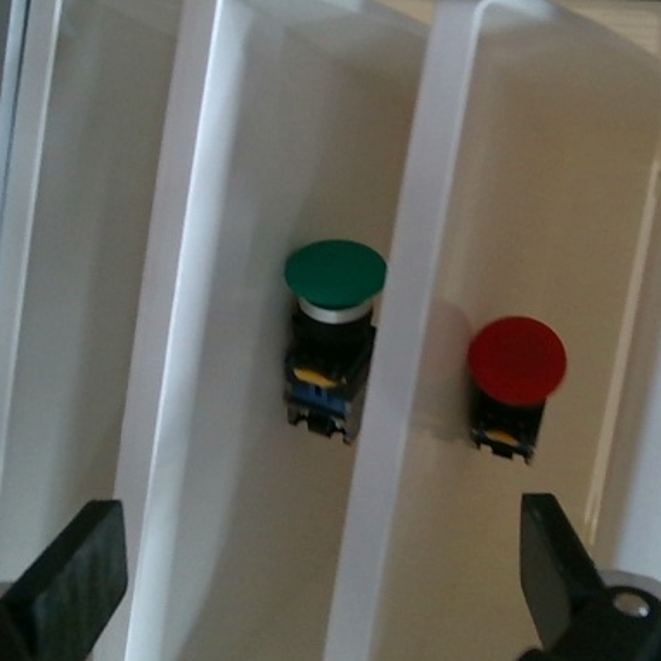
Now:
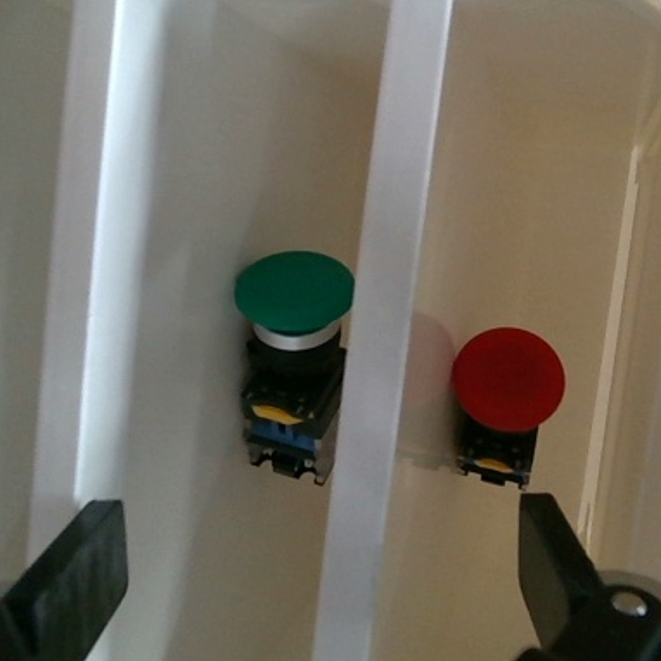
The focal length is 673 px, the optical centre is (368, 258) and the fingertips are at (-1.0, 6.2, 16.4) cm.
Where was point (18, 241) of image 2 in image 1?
[114, 222]
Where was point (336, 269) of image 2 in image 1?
[371, 256]
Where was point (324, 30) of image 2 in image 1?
[370, 56]
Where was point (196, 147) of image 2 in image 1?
[262, 150]
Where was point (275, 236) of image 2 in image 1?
[322, 225]
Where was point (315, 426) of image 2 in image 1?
[347, 390]
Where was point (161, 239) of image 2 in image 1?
[233, 222]
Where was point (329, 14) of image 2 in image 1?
[377, 42]
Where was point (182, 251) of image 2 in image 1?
[246, 235]
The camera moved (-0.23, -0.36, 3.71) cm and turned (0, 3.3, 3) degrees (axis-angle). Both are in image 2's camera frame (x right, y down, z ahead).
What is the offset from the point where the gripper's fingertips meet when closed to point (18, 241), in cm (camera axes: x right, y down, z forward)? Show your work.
Match in image 1: (114, 222)
Lens distortion: small
With the camera's turn undone = (114, 222) rotated by (0, -3.3, -3) degrees = (67, 236)
Shift in x = 67 - 18 = 49 px
Pixels from centre = 67 - 368 = -301 px
Depth = (focal length · move right - pixels from centre · move ahead) / shift = (673 · (-0.23) - (-301) · 3.71) / 49 = (-154.79 - (-1116.71)) / 49 = 961.92 / 49 = 19.6 cm
Right of the camera ≈ -10.3 cm
Down from the camera ≈ -0.5 cm
Offset = (right, down, depth) - fingertips = (-10.3, -0.5, 19.6) - (-1.0, 6.2, 16.4) = (-9.3, -6.7, 3.2) cm
If I closed now, would that point be between the fingertips? no
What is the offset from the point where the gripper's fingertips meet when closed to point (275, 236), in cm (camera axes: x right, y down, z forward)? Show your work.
Match in image 1: (322, 225)
Lens distortion: small
With the camera's turn undone = (322, 225) rotated by (0, -3.3, -3) degrees = (281, 228)
Shift in y = 228 - 236 = -8 px, too small to triangulate
Depth ≈ 23.0 cm
Right of the camera = (x - centre x) · depth / focal length = (275 - 368) · 23.0 / 673 = -3.2 cm
Down from the camera = (y - centre y) · depth / focal length = (236 - 258) · 23.0 / 673 = -0.8 cm
Offset = (right, down, depth) - fingertips = (-3.2, -0.8, 23.0) - (-1.0, 6.2, 16.4) = (-2.2, -7.0, 6.6) cm
If I closed now, would that point be between the fingertips? no
